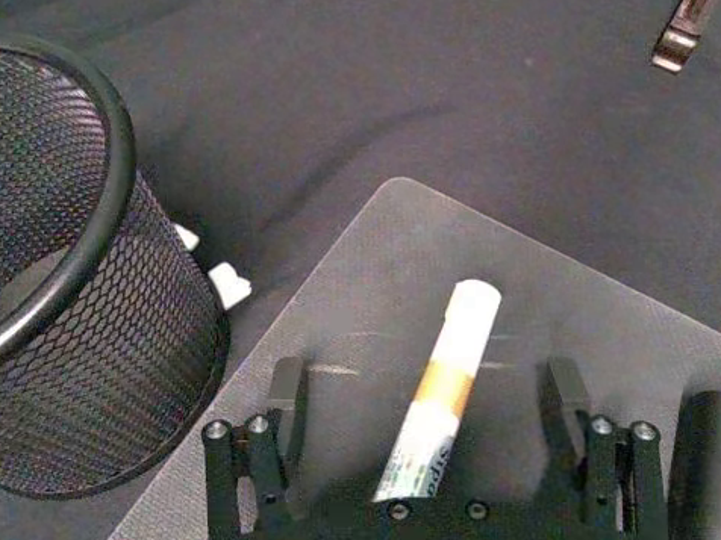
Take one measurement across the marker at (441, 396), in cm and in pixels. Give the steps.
True size ≈ 1.4 cm
Edge pixels: (419, 388), (464, 405)
Apparent size = √((464 − 419)² + (405 − 388)²) = 48 px
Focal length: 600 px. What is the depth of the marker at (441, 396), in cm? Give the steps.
Distance = focal length × true size / apparent size = 600 × 1.4 / 48 = 17.5 cm
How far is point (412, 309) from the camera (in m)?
0.20
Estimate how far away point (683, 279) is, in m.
0.21
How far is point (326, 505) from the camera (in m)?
0.17
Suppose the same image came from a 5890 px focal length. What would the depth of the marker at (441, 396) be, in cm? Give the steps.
Distance = focal length × true size / apparent size = 5890 × 1.4 / 48 = 171.8 cm
